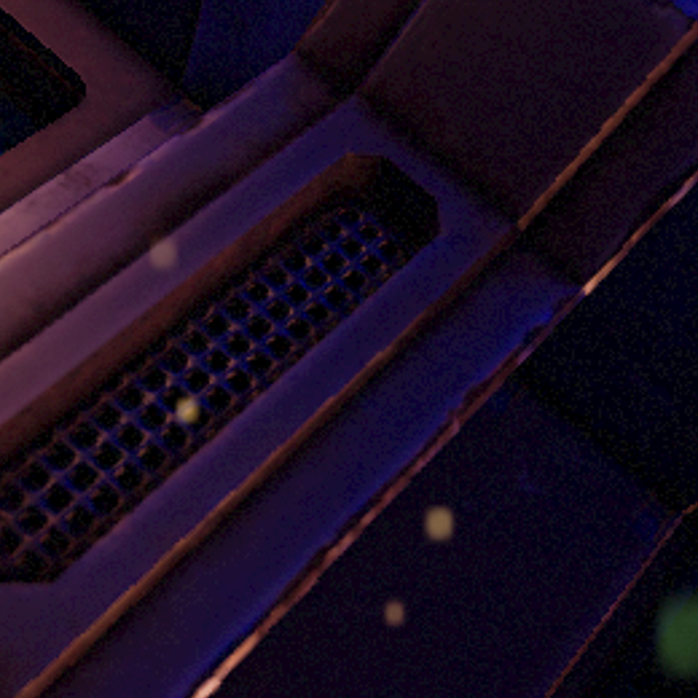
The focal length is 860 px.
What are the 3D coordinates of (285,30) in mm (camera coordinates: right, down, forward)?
(-107, -504, 1466)

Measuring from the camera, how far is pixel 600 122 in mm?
867

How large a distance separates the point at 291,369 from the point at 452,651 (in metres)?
0.67

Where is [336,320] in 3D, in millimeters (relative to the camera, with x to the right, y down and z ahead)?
(-14, -23, 866)

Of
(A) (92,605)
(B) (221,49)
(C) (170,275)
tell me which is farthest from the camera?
(B) (221,49)

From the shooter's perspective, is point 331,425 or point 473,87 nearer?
point 331,425

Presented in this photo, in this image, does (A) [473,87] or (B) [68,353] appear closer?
(B) [68,353]

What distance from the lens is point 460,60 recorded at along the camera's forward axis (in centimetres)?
90

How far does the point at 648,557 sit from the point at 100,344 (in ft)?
3.27

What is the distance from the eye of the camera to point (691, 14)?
847 millimetres

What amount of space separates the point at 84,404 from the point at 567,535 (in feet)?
2.85

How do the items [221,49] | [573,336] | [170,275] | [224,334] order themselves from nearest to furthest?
1. [170,275]
2. [224,334]
3. [573,336]
4. [221,49]

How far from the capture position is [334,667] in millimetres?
1180

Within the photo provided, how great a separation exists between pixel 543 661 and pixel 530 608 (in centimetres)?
8

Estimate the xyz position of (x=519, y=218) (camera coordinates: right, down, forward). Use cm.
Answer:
(17, -12, 89)

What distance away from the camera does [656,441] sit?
1395 millimetres

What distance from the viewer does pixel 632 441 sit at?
142 cm

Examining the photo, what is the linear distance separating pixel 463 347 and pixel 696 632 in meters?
0.87

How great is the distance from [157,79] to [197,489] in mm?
1344

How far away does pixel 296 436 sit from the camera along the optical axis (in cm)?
73

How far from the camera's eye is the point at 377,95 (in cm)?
92

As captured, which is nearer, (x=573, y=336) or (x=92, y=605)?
(x=92, y=605)

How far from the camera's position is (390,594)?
1.25m
